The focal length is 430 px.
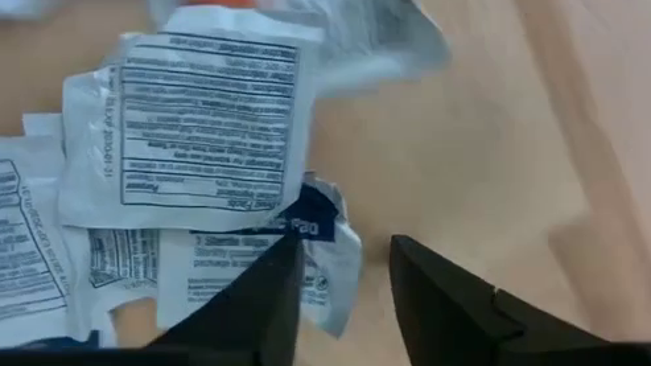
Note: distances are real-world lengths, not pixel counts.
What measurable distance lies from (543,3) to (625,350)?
0.258 ft

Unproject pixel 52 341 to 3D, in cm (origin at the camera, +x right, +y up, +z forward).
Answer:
(-6.9, -4.0, 10.5)

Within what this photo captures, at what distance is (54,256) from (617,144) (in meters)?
0.140

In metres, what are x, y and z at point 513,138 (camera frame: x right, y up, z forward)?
(0.044, 0.010, 0.102)

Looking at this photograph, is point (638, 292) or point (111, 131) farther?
point (638, 292)

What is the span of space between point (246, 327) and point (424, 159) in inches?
2.27

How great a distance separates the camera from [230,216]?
10.2 cm

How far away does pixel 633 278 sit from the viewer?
0.118m

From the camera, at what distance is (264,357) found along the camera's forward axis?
6.1 cm

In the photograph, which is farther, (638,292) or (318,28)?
(638,292)

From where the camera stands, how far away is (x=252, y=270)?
83mm

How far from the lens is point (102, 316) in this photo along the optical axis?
10.5 cm

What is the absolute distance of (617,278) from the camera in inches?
4.62

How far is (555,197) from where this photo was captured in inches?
4.25

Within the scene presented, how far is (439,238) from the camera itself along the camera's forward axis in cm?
10.7

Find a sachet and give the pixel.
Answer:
(250,260)

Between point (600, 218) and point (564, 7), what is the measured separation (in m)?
0.053
